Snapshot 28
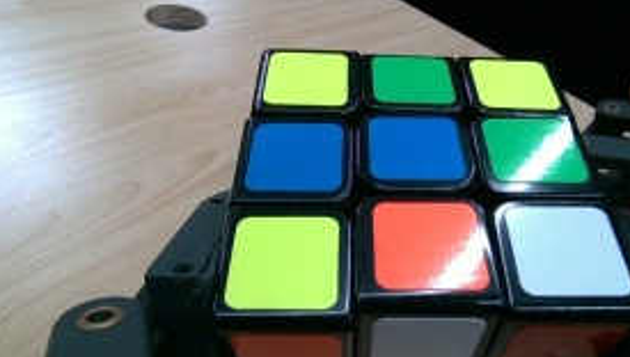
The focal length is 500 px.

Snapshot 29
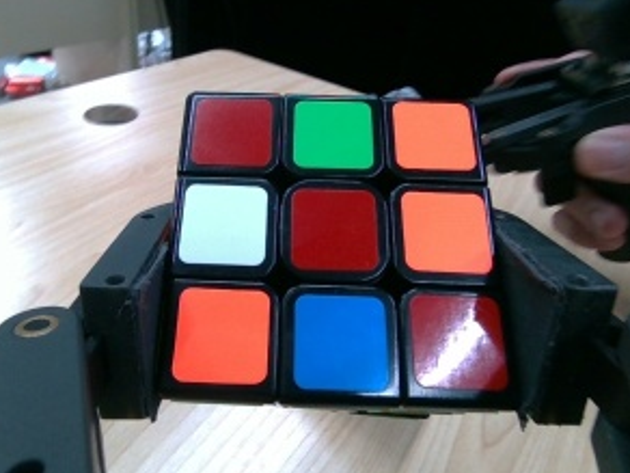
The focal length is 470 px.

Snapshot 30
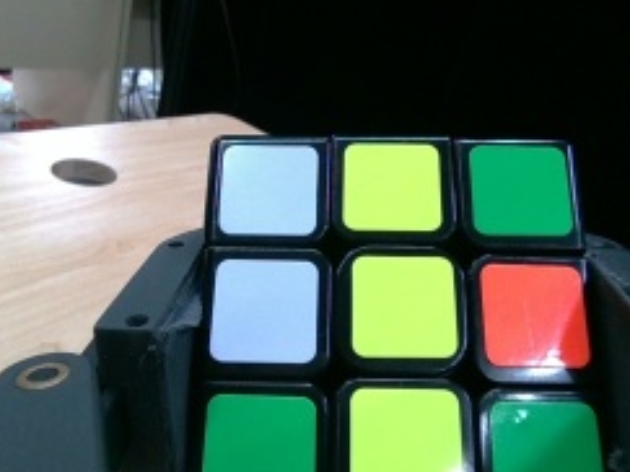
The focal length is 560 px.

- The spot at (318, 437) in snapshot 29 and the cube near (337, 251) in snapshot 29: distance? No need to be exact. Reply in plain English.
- Somewhere around 14cm.
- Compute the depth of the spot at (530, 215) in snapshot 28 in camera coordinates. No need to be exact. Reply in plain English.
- I'd estimate 7cm.
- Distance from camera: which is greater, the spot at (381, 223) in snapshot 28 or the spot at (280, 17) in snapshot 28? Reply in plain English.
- The spot at (280, 17) in snapshot 28.
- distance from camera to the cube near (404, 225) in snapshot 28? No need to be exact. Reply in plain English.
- It's 7cm away.
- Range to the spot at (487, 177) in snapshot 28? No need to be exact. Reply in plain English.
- About 8cm from the camera.
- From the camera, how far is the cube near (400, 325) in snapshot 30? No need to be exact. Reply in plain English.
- The cube near (400, 325) in snapshot 30 sits about 9cm away.
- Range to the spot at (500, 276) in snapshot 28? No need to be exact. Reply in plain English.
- About 7cm from the camera.
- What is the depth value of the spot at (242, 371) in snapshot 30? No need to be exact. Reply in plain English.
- The camera is 8cm from the spot at (242, 371) in snapshot 30.
